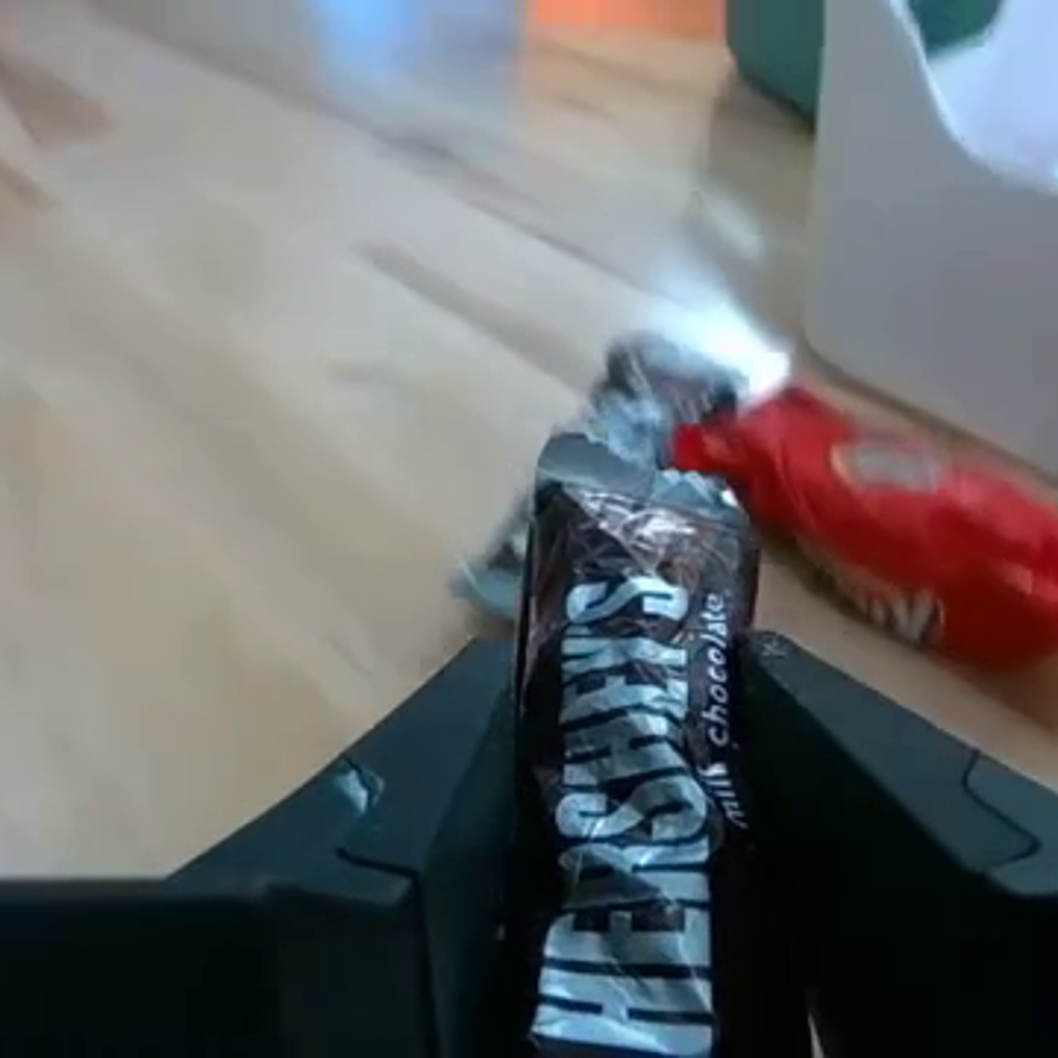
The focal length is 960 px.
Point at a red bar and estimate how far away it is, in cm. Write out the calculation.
Pixel: (927, 545)
Opposite edges: (888, 631), (968, 461)
Span in the image = √((968 - 888)² + (631 - 461)²) = 188 px
True span ≈ 3.0 cm
Distance from the camera = focal length · true span / span in the image = 960 · 3.0 / 188 = 15.3 cm
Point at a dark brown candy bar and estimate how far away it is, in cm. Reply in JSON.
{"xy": [639, 692], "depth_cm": 8.8}
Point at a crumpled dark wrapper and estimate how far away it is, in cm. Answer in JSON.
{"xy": [656, 383], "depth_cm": 19.8}
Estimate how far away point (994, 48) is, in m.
0.242
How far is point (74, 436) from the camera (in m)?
0.193
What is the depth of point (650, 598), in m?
0.096
